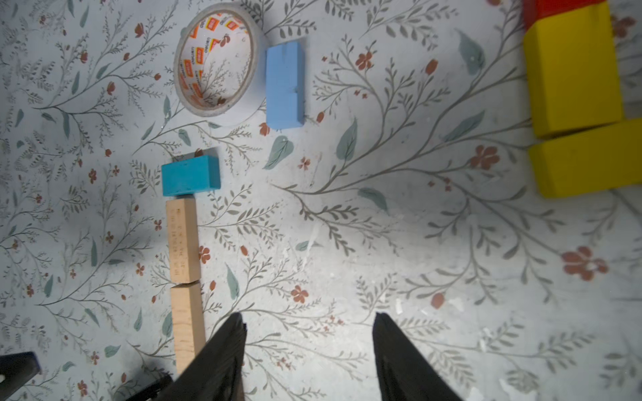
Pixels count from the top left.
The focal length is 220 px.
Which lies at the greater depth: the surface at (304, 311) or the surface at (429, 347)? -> The surface at (304, 311)
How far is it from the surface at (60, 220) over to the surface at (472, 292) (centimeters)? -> 48.7 cm
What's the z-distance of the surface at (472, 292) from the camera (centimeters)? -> 15.0 cm
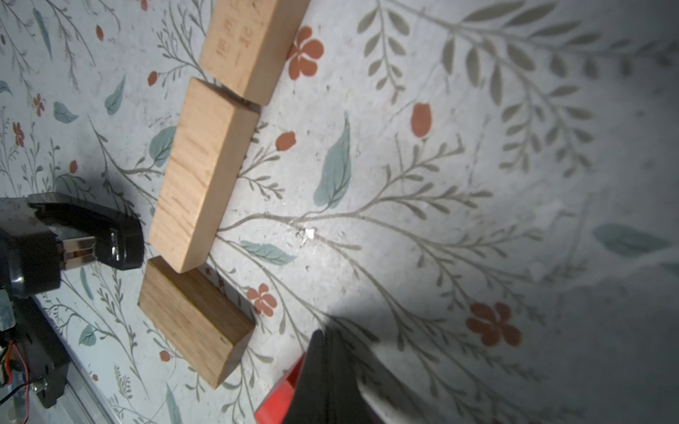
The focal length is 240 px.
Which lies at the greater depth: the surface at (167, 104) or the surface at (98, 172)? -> The surface at (98, 172)
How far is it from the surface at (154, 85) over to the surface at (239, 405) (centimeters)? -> 16.1 cm
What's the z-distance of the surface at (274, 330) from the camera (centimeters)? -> 11.0 cm
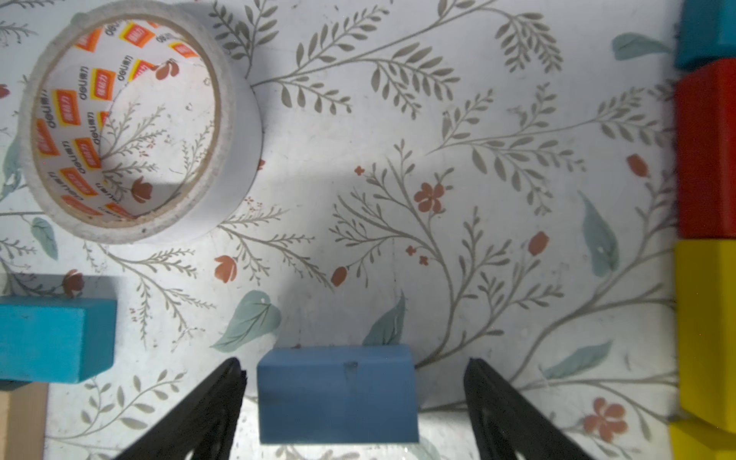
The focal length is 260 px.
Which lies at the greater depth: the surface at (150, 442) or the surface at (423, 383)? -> The surface at (423, 383)
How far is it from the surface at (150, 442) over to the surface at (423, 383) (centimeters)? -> 9.3 cm
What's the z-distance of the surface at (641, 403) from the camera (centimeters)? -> 10.3 cm
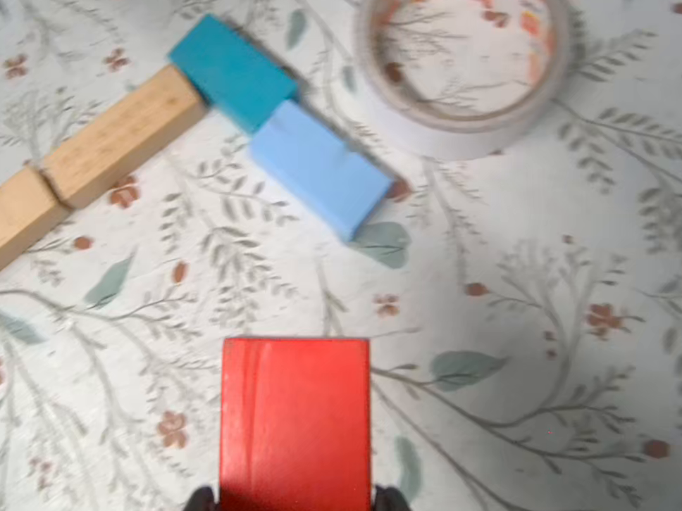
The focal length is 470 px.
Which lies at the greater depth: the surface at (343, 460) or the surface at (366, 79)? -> The surface at (366, 79)
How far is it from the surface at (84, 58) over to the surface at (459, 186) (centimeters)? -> 20.1 cm
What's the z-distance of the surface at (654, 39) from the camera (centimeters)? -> 23.7 cm
